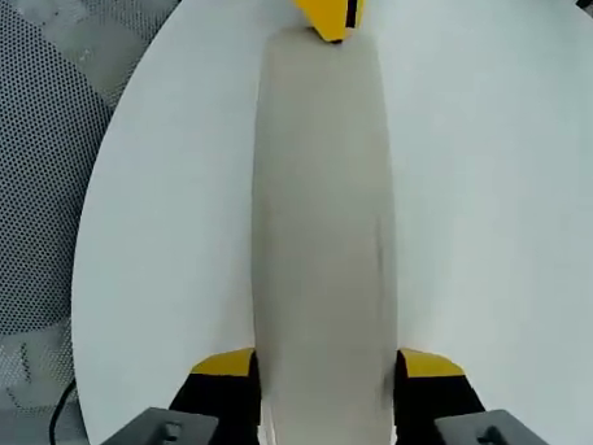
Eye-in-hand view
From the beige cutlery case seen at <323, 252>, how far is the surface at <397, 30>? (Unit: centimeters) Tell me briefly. The beige cutlery case seen at <323, 252> and the surface at <397, 30> are 16.2cm apart.
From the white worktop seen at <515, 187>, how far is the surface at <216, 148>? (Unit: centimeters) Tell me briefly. The white worktop seen at <515, 187> and the surface at <216, 148> are 17.8cm apart.
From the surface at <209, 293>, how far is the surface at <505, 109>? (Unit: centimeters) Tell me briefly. The surface at <209, 293> and the surface at <505, 109> are 21.4cm apart.
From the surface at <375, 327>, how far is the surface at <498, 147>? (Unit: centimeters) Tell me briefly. The surface at <375, 327> and the surface at <498, 147> are 12.9cm apart.
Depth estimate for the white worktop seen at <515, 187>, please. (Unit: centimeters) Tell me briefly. The white worktop seen at <515, 187> has a depth from the camera of 12.3cm.
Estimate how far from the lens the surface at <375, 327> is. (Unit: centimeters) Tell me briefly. Relative to the camera, the surface at <375, 327> sits at a depth of 9.7cm.
